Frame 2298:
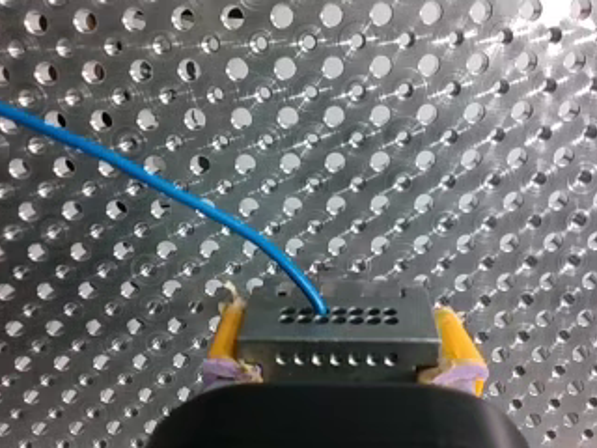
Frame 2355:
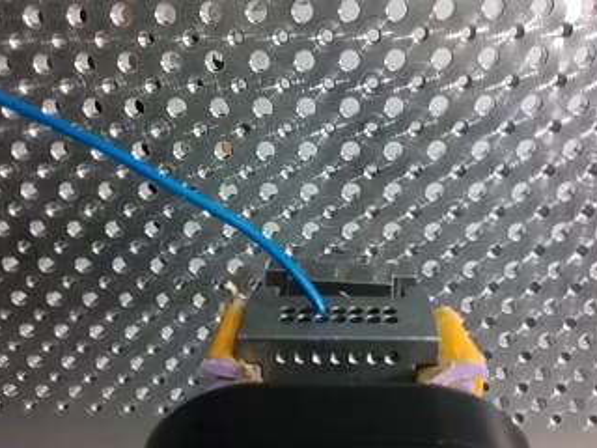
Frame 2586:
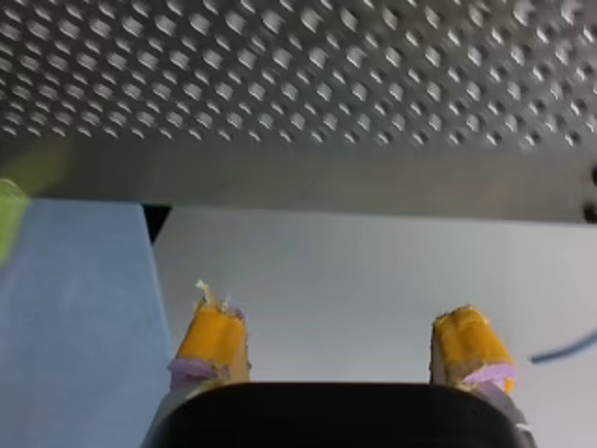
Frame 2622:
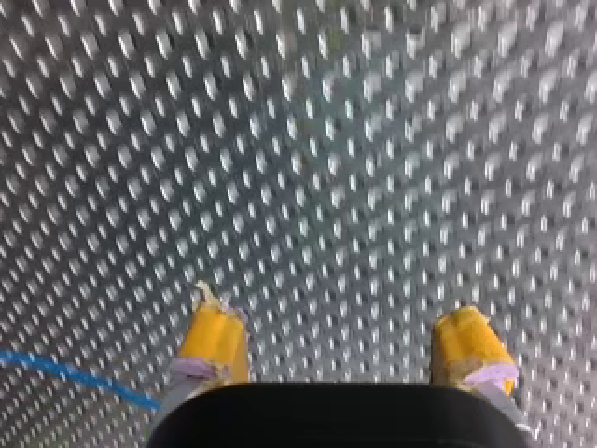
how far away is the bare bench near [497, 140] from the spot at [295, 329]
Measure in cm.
18.0 cm
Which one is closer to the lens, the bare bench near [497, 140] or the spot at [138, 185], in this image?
The bare bench near [497, 140]
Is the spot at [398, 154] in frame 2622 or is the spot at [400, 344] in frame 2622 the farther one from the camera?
The spot at [400, 344] in frame 2622
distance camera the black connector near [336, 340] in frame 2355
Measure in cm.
14.0 cm
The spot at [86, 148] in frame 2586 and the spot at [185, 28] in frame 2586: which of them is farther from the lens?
The spot at [86, 148] in frame 2586
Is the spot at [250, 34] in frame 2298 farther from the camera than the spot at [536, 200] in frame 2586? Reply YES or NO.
NO
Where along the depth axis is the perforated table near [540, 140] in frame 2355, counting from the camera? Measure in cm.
25.0 cm
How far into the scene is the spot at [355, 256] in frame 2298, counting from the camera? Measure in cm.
26.3 cm
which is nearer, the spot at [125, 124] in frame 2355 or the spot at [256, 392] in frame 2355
The spot at [256, 392] in frame 2355
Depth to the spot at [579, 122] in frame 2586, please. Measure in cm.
28.5 cm
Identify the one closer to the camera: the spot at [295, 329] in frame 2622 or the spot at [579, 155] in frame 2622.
The spot at [579, 155] in frame 2622
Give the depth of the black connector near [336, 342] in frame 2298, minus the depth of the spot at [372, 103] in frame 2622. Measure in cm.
-12.8 cm
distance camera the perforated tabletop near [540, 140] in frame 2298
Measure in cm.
24.1 cm
